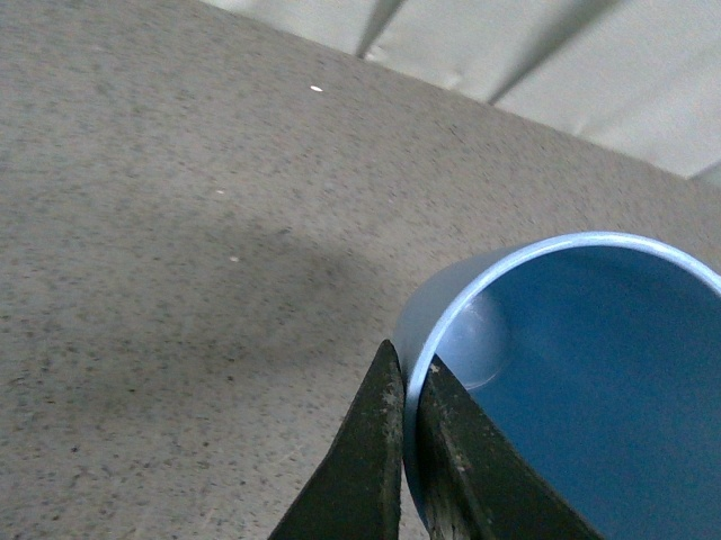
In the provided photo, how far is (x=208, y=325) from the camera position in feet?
0.795

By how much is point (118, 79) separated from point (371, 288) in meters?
0.198

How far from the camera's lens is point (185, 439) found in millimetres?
221

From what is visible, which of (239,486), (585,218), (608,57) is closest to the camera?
(239,486)

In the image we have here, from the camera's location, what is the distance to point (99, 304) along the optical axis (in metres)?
0.225

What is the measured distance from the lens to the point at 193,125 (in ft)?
0.906

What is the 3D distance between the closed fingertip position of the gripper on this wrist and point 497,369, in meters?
0.084

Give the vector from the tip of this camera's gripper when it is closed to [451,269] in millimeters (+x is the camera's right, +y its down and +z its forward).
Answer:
(12, -20, 6)

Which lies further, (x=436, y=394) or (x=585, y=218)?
(x=585, y=218)

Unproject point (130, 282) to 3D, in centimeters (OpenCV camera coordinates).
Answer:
(-12.0, 0.3, 23.4)

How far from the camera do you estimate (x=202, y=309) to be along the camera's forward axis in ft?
0.799

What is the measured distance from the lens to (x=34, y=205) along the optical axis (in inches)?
8.95

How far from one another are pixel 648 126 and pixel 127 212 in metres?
0.434

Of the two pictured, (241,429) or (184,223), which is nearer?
(241,429)

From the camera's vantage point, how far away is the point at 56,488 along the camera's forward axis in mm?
196

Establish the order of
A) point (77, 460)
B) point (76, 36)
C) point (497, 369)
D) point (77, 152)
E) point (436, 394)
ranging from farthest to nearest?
point (76, 36) → point (77, 152) → point (77, 460) → point (497, 369) → point (436, 394)

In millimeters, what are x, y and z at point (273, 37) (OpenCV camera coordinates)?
(-62, -172, 321)

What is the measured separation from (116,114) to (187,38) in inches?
3.02

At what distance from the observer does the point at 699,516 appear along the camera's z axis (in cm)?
10.3

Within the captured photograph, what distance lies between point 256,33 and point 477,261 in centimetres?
29.5

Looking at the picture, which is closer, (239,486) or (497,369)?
(497,369)

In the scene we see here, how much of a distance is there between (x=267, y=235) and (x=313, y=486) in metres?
0.222

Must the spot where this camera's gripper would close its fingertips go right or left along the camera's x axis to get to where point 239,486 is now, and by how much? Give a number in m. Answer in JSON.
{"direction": "left", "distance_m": 0.071}

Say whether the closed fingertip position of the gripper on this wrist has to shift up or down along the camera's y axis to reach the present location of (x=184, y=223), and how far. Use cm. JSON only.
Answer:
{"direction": "up", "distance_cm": 4.9}

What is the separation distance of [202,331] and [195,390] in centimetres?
3.1

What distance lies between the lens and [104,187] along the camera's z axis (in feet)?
0.799

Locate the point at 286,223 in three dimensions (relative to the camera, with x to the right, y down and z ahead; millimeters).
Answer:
(-46, -34, 280)
